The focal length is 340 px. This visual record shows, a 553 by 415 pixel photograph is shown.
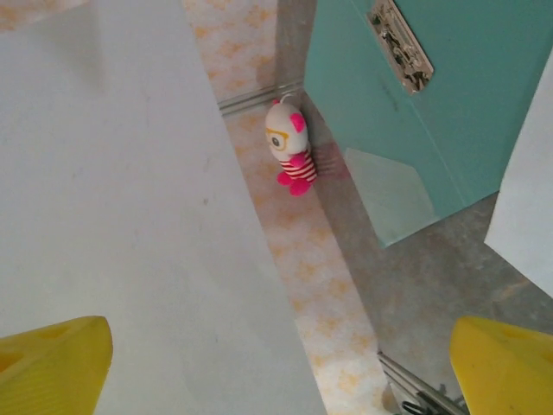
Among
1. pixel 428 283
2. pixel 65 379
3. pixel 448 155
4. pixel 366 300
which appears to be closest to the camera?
pixel 65 379

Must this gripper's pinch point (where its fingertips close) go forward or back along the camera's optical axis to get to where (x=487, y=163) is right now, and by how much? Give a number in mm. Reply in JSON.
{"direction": "forward", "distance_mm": 157}

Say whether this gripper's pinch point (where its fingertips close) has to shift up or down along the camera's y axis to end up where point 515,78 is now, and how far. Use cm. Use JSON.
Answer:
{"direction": "up", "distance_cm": 11.3}

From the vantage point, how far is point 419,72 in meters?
0.288

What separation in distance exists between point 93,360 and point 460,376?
96 millimetres

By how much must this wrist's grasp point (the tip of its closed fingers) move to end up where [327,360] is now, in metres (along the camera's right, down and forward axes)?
(0.117, 0.345, 0.730)

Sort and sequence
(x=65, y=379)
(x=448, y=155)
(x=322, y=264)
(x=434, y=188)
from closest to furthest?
1. (x=65, y=379)
2. (x=448, y=155)
3. (x=434, y=188)
4. (x=322, y=264)

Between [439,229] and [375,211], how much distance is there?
15.1 centimetres

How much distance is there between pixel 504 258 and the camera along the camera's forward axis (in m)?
0.274

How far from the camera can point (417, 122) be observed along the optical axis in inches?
12.55

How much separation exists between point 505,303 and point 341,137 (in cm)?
31.8

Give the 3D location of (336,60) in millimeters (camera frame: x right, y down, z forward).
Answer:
(74, -190, 442)

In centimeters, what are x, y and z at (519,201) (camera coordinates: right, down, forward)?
(16.7, -0.3, 23.3)

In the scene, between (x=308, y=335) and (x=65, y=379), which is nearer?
(x=65, y=379)

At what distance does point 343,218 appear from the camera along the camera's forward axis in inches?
27.33

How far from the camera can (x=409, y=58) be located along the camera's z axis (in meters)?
0.294

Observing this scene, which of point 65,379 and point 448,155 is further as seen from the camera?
point 448,155

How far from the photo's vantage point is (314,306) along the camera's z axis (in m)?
0.842

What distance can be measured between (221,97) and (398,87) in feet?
2.010

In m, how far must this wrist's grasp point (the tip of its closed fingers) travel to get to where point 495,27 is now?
0.226

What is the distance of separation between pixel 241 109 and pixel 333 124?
42.5 cm

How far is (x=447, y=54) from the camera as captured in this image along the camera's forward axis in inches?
9.93

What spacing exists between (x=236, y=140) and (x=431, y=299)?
2.085 feet

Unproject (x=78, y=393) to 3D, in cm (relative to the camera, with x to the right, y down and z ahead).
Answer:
(-4.8, 4.5, 7.9)

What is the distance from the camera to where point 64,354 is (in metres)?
0.074

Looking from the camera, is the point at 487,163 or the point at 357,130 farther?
the point at 357,130

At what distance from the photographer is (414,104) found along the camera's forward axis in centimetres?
31.4
